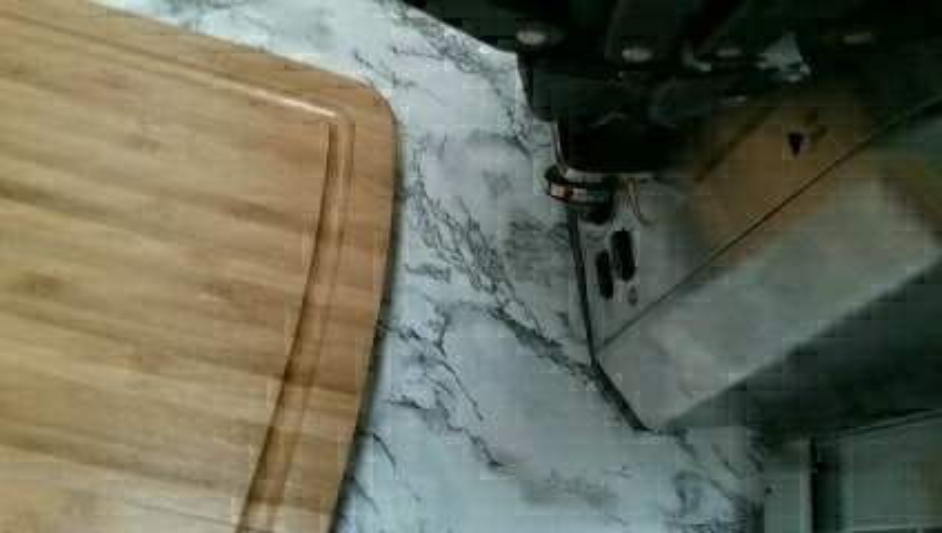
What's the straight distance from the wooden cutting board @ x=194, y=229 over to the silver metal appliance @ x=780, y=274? roughly 0.185 m
